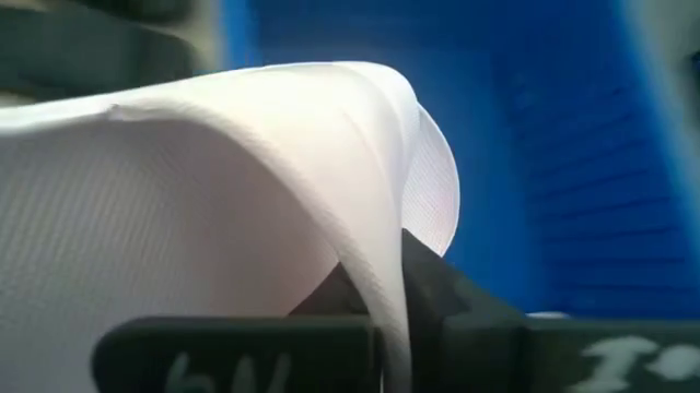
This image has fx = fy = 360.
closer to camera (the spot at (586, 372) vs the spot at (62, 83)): the spot at (586, 372)
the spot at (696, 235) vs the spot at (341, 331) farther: the spot at (696, 235)
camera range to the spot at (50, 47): 334 mm
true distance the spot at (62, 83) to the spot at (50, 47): 34 mm
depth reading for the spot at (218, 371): 35 mm
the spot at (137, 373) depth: 35 mm
